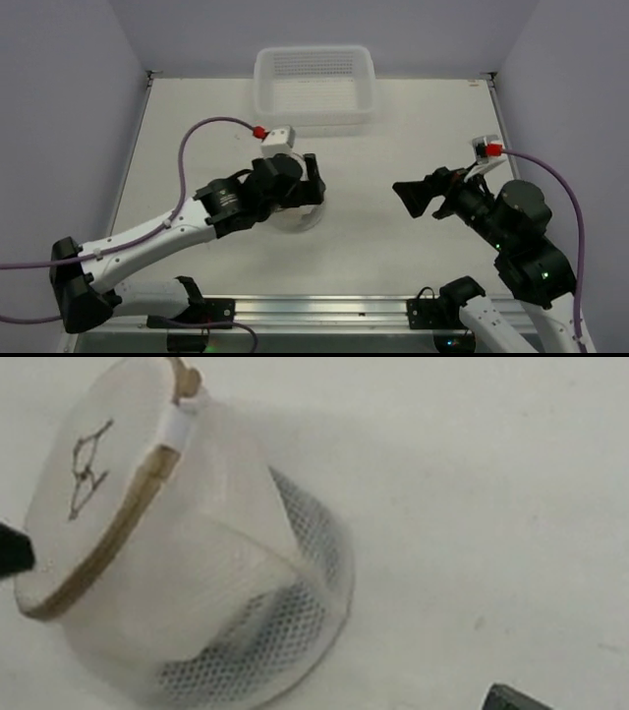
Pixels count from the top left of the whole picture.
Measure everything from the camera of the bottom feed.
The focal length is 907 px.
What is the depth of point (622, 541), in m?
0.448
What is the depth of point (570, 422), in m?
0.490
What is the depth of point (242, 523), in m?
0.441
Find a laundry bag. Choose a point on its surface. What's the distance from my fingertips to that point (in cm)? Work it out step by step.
Where the fingertips would meet: at (209, 677), depth ≈ 14.9 cm
Laundry bag: at (196, 564), depth ≈ 43.8 cm
Ahead = object depth − fingertip depth = 43.8 − 14.9 = 28.9 cm
Right of the fingertips ≈ -0.9 cm
Down from the fingertips ≈ -2.0 cm
Total distance = √(ahead² + right² + down²) = √(28.9² + (-0.9)² + (-2.0)²) = 29.0 cm
